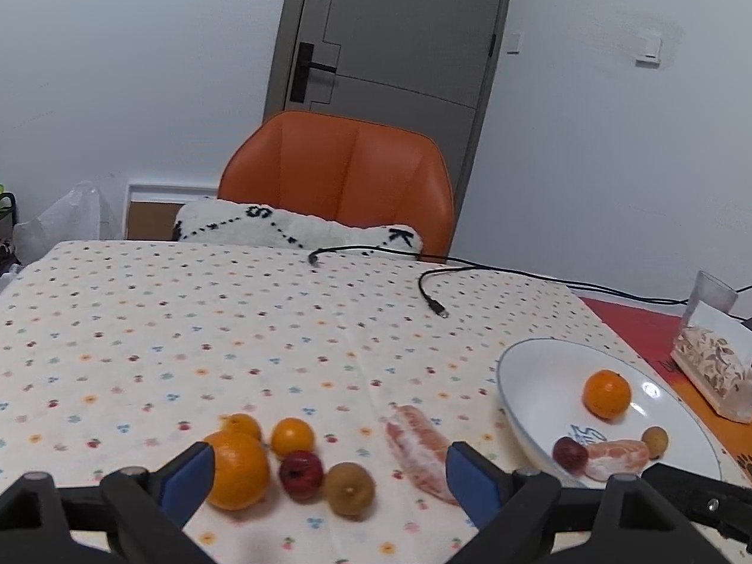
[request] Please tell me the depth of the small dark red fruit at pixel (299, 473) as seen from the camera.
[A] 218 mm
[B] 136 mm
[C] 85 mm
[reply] A
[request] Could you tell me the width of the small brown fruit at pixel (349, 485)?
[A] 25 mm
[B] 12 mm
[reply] A
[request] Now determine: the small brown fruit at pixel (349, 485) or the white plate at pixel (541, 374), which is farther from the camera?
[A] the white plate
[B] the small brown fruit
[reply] A
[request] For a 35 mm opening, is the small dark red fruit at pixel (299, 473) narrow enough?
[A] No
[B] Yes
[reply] B
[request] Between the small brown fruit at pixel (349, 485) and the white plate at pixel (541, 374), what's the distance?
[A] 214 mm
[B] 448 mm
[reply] A
